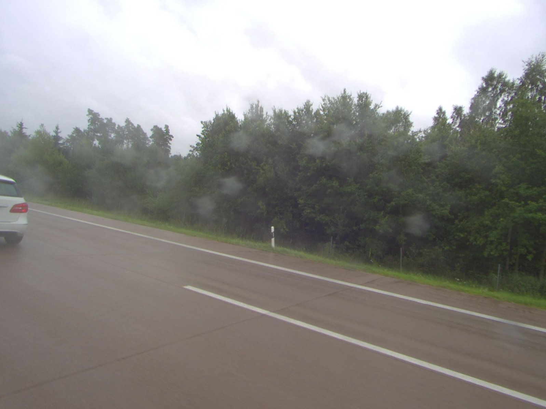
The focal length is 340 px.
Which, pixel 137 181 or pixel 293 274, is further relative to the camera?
pixel 137 181

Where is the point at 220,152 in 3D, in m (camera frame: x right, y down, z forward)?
(-5.06, -4.86, 32.84)

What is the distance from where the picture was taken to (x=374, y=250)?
23.8 m

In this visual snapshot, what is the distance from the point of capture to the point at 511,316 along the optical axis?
6.94 meters

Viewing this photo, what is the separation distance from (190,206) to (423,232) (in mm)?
22870

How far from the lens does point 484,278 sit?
71.0 feet

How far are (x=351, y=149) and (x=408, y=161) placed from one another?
4.67 m

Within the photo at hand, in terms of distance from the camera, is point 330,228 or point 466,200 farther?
point 330,228

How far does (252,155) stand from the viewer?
32.9m

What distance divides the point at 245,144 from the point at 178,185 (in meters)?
9.67

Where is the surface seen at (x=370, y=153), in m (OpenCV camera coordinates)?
(7.82, -3.97, 26.86)

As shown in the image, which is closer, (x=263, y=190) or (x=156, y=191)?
(x=263, y=190)

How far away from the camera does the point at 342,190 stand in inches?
1000

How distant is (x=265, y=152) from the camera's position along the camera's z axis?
33.4 m

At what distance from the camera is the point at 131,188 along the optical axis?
135 feet

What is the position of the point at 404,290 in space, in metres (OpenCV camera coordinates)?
(3.37, 2.12, 8.48)

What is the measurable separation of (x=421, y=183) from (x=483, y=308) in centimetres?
1769

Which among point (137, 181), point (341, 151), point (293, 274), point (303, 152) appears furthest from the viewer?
point (137, 181)

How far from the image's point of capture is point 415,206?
2641 centimetres

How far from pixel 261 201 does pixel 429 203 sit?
1511cm

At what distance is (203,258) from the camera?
9489 mm

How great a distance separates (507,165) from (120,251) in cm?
2303

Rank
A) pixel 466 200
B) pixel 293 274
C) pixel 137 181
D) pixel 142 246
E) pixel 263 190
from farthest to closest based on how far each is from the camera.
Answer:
pixel 137 181 > pixel 263 190 > pixel 466 200 > pixel 142 246 > pixel 293 274
